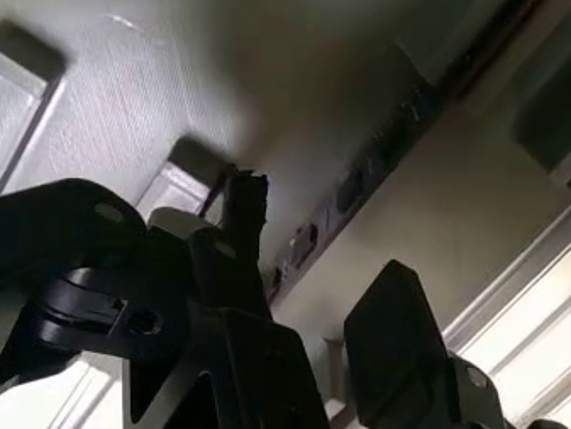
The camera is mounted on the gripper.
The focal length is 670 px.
distance camera to the point at x=451, y=5 (m): 0.15
measured depth of the point at x=83, y=233 (m): 0.10
straight-line distance the point at x=451, y=5 to the point at x=83, y=233 (m): 0.09
Euclidean distance the point at x=299, y=94 to the point at x=548, y=61 (m): 0.06
straight-line distance the point at x=566, y=70 to the point at x=497, y=311 (m): 0.07
nearer of the point at x=548, y=61 and the point at x=549, y=233: point at x=548, y=61
the point at x=566, y=70 distance from viewpoint (m): 0.16
estimated depth of the point at x=299, y=94 (m): 0.16
